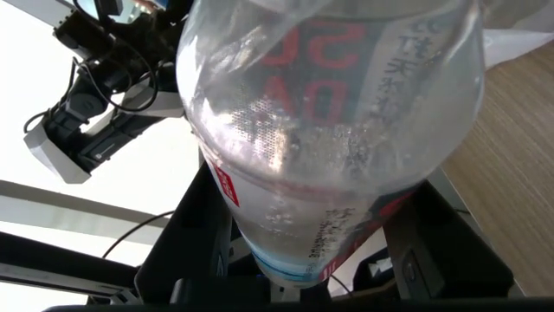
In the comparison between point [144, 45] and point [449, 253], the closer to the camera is point [449, 253].
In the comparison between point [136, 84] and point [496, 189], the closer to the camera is point [496, 189].
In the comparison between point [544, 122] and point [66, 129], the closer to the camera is point [544, 122].
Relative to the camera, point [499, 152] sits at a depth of 31.6 cm.
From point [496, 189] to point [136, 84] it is 51.5 cm.
